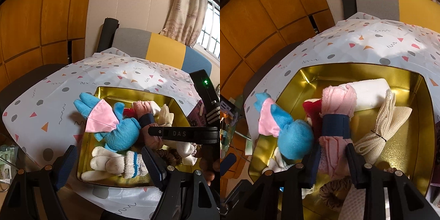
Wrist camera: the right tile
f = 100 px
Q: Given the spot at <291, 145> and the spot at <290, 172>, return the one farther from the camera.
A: spot at <291, 145>
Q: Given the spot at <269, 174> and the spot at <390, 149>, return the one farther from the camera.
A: spot at <390, 149>
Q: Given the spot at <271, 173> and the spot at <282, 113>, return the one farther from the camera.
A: spot at <282, 113>
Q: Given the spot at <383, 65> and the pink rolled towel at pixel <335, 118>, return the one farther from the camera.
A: spot at <383, 65>
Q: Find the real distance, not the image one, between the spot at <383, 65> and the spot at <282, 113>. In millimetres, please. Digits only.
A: 191
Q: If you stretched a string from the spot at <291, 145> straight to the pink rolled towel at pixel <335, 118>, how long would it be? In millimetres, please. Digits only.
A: 73
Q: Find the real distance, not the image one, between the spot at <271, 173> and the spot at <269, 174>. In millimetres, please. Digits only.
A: 3
